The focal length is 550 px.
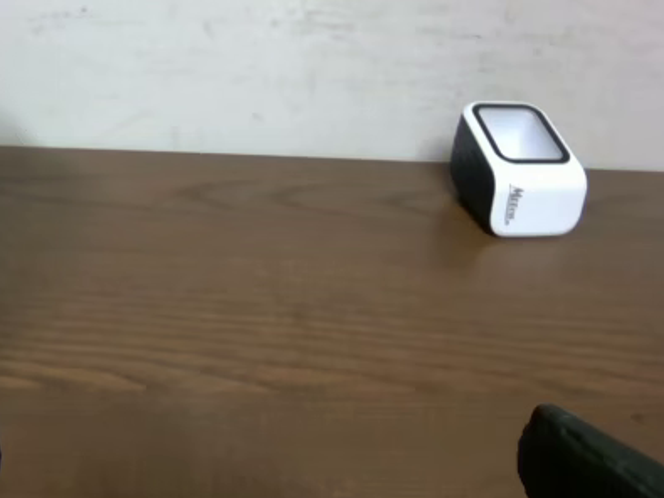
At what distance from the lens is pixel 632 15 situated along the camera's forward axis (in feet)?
1.96

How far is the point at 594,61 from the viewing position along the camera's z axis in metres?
0.62

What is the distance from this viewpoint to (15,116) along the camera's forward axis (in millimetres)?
552

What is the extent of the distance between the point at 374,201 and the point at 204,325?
0.793 feet

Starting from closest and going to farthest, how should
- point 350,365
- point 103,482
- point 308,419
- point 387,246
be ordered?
point 103,482 < point 308,419 < point 350,365 < point 387,246

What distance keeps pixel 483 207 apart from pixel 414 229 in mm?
66

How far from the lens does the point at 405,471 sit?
0.956 ft

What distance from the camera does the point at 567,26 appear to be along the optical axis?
1.941ft

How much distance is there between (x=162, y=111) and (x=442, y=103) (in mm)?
307

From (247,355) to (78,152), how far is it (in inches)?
14.40

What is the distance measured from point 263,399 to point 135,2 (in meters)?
0.41

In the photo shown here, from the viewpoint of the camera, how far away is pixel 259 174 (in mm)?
568

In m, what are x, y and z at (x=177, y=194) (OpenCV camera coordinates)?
(-0.150, -0.053, 0.512)

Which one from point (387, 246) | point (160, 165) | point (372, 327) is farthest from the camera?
point (160, 165)

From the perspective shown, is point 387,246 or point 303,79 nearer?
point 387,246

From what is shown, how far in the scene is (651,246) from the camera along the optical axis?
0.53 m

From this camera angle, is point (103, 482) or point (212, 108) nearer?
point (103, 482)

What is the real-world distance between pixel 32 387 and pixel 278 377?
14.5cm

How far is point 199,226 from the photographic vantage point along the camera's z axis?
0.47 meters

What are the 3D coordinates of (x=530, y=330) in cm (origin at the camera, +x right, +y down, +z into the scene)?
(13.6, 5.7, 40.3)

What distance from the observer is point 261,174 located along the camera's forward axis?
22.39 inches

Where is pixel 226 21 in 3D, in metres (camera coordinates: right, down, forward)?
(-0.107, -0.229, 0.535)

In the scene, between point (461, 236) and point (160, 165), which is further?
point (160, 165)
